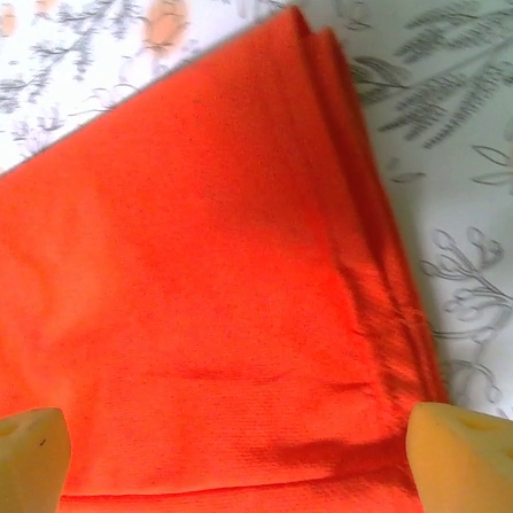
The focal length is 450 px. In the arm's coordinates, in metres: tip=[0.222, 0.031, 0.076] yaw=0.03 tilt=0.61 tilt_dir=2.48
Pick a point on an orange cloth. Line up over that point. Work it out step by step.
Orange cloth: pixel (185, 279)
Going straight down, the gripper lands at: (321, 355)
Error right in the picture ≈ -0.051 m
Error up in the picture ≈ 0.023 m
Picture right, in the arm's axes = (cos(yaw), sin(yaw)) = (cos(0.03), sin(0.03)) = (1.000, 0.030)
Picture up, in the arm's axes = (-sin(yaw), cos(yaw)) = (-0.030, 1.000)
Move = error right * picture right + error up * picture up = -0.051 * (1.000, 0.030) + 0.023 * (-0.030, 1.000) = (-0.052, 0.021) m
New position = tip + move = (0.222, 0.031) + (-0.052, 0.021) = (0.170, 0.052) m
Length of the move = sqrt((-0.052)^2 + 0.021^2) = 0.056 m
Lined up already (within 0.02 m)? 0.056 >= 0.02, so no
